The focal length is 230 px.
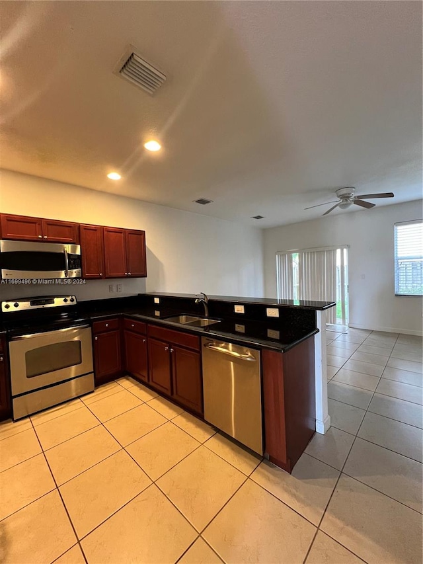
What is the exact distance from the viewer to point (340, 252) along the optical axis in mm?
5574

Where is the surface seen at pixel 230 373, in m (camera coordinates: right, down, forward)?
(0.15, 0.73, 1.85)

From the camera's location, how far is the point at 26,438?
6.83 ft

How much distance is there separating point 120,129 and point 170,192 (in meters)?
1.64

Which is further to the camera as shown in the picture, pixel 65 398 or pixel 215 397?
pixel 65 398

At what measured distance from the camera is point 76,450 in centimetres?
191

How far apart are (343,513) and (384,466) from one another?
1.88ft

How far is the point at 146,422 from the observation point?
2.24 metres

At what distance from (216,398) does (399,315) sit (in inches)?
192

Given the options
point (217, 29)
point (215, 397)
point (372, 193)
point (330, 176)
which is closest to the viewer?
point (217, 29)

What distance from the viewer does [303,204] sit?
4574 millimetres

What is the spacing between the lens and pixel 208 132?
83.9 inches

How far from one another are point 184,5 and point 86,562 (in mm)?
2770

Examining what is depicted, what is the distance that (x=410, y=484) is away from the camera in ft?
5.03

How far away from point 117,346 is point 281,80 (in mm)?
3227

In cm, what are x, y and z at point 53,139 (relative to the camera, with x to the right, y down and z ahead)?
(-146, -132, 214)

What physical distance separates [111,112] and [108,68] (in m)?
0.41

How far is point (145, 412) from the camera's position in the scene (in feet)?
7.88

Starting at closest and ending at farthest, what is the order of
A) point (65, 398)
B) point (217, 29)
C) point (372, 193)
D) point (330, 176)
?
point (217, 29), point (65, 398), point (330, 176), point (372, 193)

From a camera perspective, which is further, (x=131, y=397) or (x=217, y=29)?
(x=131, y=397)

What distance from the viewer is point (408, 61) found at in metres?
1.45

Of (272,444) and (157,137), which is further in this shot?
(157,137)

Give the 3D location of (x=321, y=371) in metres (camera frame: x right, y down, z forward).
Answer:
(0.96, 0.78, 2.01)
